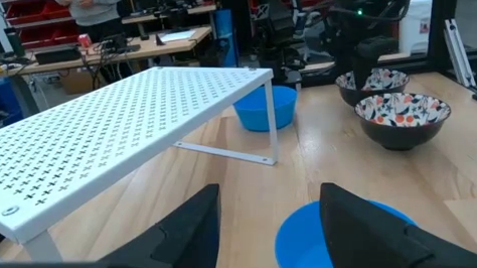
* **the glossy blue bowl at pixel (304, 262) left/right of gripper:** right
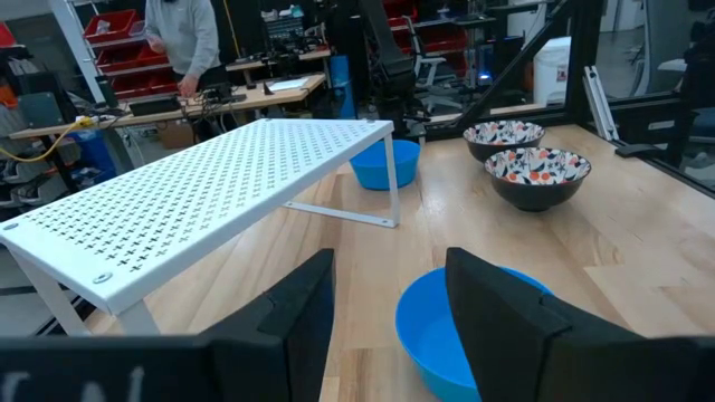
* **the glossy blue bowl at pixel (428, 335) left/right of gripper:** right
